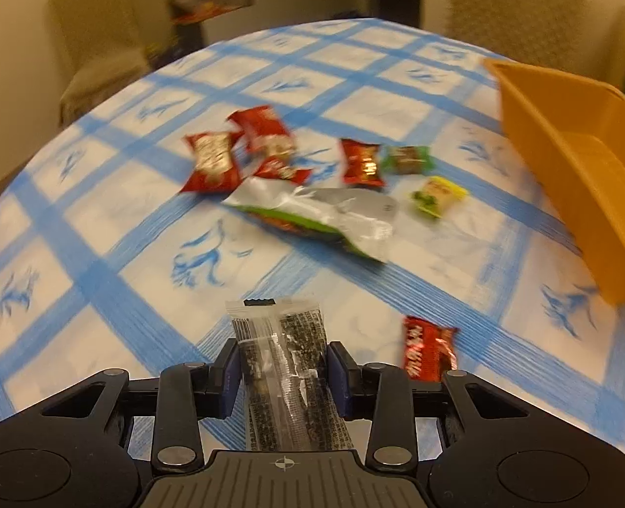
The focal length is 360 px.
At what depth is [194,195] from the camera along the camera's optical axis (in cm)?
27.7

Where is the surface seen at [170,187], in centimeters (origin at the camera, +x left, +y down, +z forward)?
(11.7, -5.6, 28.5)

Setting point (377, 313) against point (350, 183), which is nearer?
point (377, 313)

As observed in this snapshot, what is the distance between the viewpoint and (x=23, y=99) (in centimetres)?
140.0

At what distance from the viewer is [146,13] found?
67.53 inches

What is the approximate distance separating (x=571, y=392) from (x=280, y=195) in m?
0.221

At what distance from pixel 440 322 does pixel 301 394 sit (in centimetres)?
10.7

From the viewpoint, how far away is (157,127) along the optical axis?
353mm

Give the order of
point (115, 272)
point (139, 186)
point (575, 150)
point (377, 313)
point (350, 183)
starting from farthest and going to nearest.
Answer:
point (575, 150)
point (139, 186)
point (350, 183)
point (115, 272)
point (377, 313)

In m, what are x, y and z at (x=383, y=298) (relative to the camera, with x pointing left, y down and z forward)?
(-0.042, 0.026, 0.212)

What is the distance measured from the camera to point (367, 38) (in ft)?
1.640

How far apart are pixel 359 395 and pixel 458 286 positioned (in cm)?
14.5

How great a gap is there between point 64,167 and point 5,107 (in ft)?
5.946

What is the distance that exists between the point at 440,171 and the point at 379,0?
10.782ft

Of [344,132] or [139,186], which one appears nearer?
[139,186]

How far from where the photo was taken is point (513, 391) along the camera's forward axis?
170mm

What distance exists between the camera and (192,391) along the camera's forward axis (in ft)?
0.260

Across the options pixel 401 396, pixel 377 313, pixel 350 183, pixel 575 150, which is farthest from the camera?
pixel 575 150

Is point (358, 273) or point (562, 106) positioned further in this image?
point (562, 106)

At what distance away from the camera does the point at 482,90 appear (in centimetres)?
38.4

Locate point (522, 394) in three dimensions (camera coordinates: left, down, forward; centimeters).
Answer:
(-11.7, 7.5, 16.8)

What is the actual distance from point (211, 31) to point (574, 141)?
7.047ft

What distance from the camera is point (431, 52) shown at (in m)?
0.463
